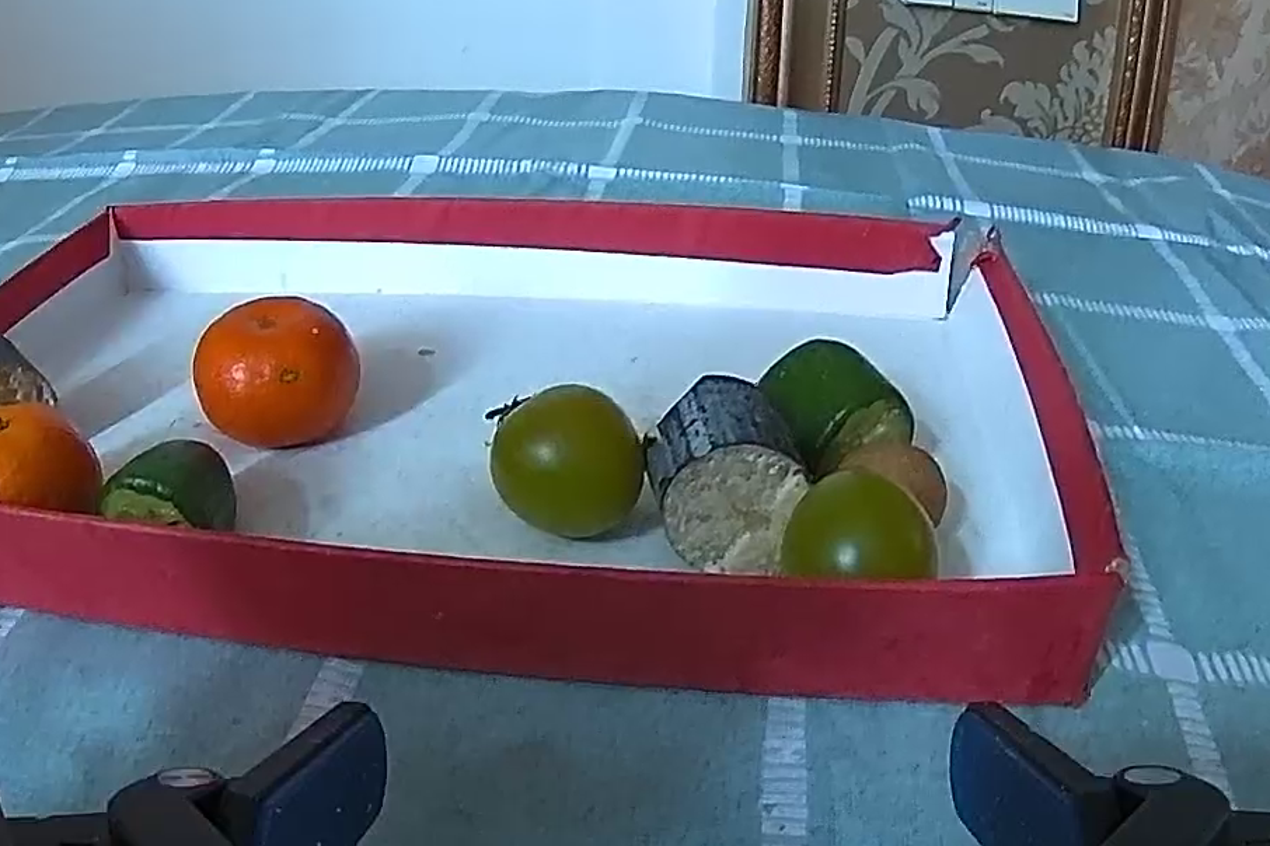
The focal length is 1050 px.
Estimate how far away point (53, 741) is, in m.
0.179
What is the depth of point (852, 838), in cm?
17.4
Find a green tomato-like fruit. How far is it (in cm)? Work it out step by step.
Location: (567, 448)
Endpoints: (489, 462), (642, 462)
Span in pixels = 642 - 489 = 153 px
Actual span ~ 3.4 cm
Distance = focal length * actual span / span in pixels = 1050 * 3.4 / 153 = 23.3 cm
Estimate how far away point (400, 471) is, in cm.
26.3
